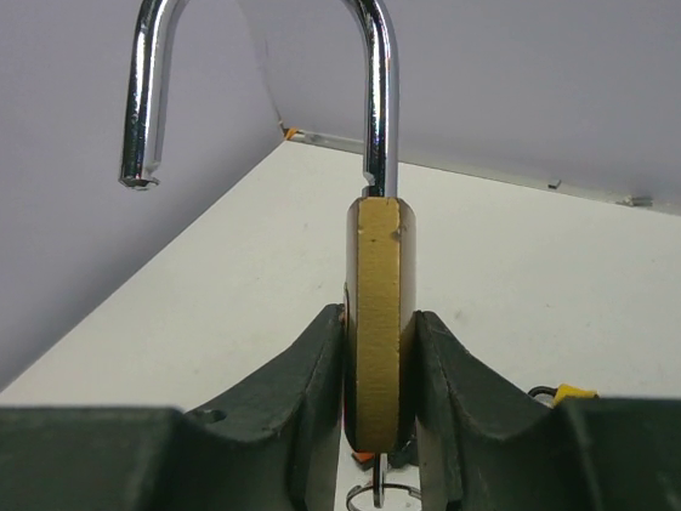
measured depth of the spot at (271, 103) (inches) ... 40.2
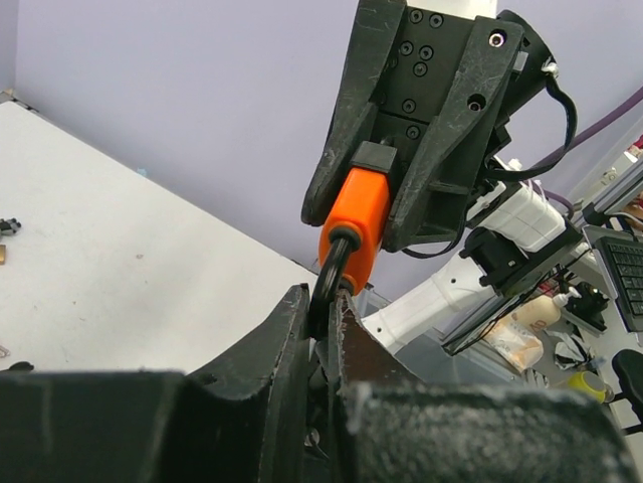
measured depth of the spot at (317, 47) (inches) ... 27.8
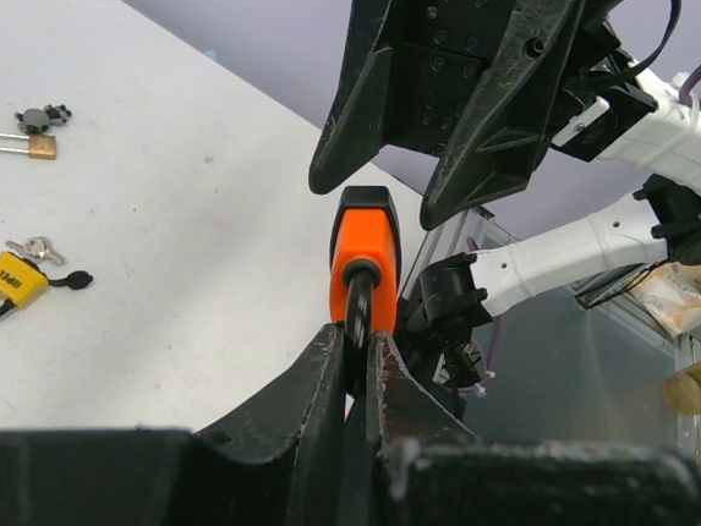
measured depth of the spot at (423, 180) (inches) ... 35.0
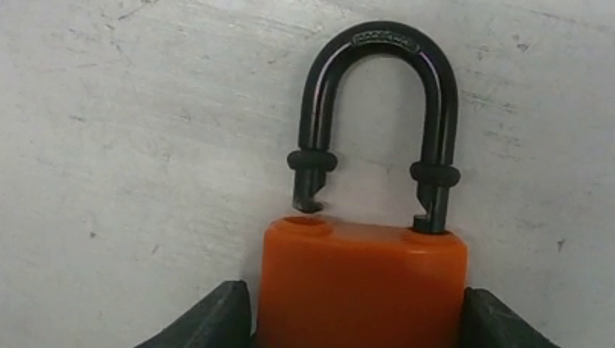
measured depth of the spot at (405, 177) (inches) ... 5.7
